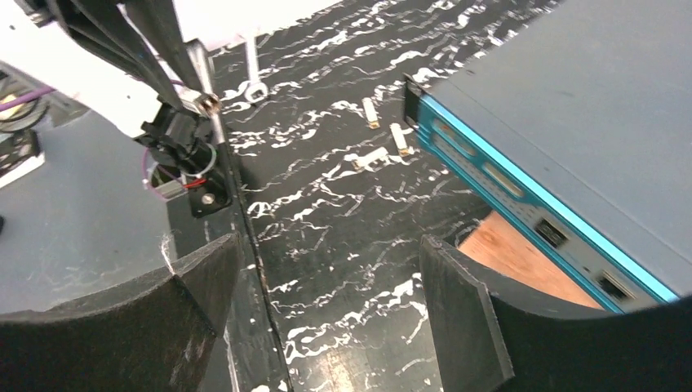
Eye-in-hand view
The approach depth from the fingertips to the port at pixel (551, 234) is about 0.6 inches.
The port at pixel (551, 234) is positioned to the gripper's right.
